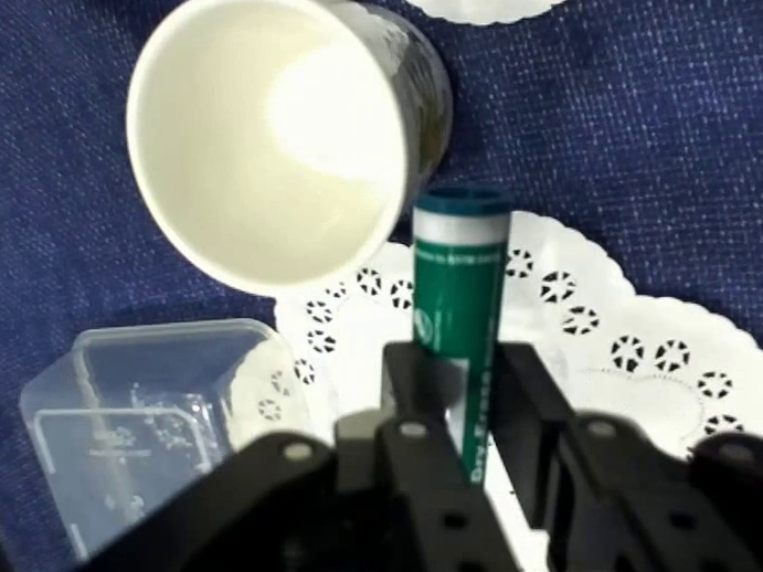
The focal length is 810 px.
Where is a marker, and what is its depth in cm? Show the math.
Pixel: (463, 212)
Endpoints: (413, 330), (496, 337)
Size in pixels = √((496 − 413)² + (337 − 330)²) = 83 px
Physical size ≈ 1.6 cm
Distance from the camera = focal length × physical size / size in pixels = 810 × 1.6 / 83 = 15.6 cm
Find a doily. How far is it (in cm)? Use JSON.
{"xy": [649, 358], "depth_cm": 30.4}
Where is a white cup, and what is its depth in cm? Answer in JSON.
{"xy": [290, 85], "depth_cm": 30.9}
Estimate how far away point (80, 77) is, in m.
0.366
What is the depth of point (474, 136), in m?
0.303
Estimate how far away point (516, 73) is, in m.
0.289
